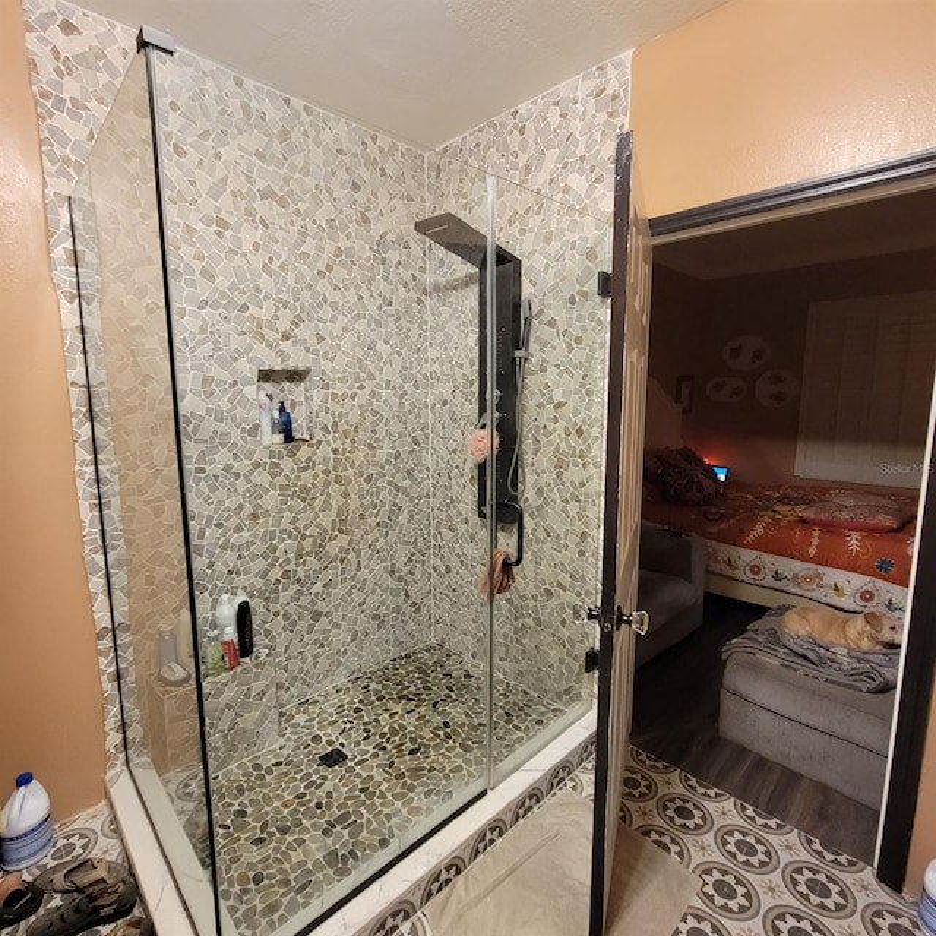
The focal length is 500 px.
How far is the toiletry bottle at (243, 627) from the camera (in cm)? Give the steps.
Edges: (241, 595), (246, 659)
Actual size ≈ 25.0 cm
Apparent size = √((246 - 241)² + (659 - 595)²) = 64 px
Depth = focal length × actual size / apparent size = 500 × 25.0 / 64 = 195.3 cm
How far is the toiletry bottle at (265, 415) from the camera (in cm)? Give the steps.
Edges: (264, 391), (267, 445)
Actual size ≈ 22.1 cm
Apparent size = √((267 - 264)² + (445 - 391)²) = 54 px
Depth = focal length × actual size / apparent size = 500 × 22.1 / 54 = 204.6 cm
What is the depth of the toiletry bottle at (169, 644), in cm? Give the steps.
Edges: (163, 627), (168, 665)
Actual size ≈ 11.0 cm
Apparent size = √((168 - 163)² + (665 - 627)²) = 38 px
Depth = focal length × actual size / apparent size = 500 × 11.0 / 38 = 144.7 cm
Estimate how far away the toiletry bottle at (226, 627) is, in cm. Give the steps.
Edges: (224, 593), (229, 670)
Actual size ≈ 29.5 cm
Apparent size = √((229 - 224)² + (670 - 593)²) = 77 px
Depth = focal length × actual size / apparent size = 500 × 29.5 / 77 = 191.6 cm
